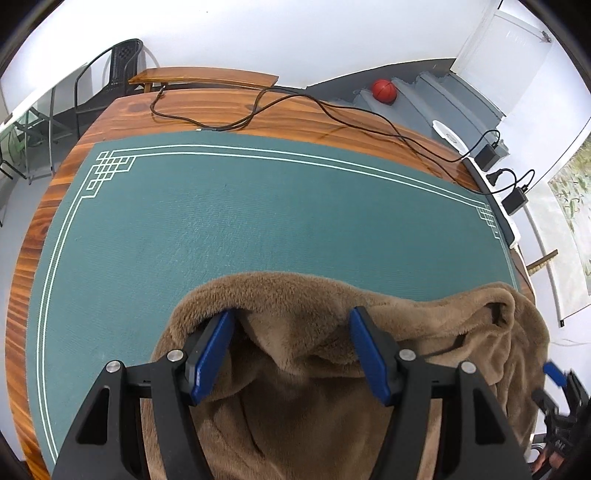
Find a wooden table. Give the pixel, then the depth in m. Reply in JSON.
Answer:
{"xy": [296, 118], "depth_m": 0.310}

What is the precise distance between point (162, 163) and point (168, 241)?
0.113 metres

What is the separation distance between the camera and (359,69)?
1275mm

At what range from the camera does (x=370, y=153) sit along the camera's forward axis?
0.308 metres

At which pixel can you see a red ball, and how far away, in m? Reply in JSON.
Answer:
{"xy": [384, 91], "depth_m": 1.324}

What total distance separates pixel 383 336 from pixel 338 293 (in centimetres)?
3.8

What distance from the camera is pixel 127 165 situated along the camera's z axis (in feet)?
0.712

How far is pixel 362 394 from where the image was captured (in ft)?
0.458

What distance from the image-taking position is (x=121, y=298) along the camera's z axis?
0.157 m

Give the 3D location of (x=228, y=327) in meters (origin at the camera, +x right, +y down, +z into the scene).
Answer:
(-0.030, 0.036, 0.104)

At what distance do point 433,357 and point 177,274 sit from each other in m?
0.239

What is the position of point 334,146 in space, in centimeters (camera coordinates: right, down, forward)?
(6.3, -15.4, 29.6)

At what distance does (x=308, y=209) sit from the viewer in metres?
0.229

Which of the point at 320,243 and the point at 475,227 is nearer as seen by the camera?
the point at 320,243

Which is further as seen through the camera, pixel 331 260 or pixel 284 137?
pixel 284 137

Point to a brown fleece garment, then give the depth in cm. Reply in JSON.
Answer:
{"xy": [332, 369], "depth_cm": 13.3}

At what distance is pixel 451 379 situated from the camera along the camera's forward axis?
0.064 m

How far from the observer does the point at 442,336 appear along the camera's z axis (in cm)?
16.4

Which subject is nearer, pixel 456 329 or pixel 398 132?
pixel 456 329

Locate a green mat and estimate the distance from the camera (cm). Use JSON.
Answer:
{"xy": [259, 222], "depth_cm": 21.2}
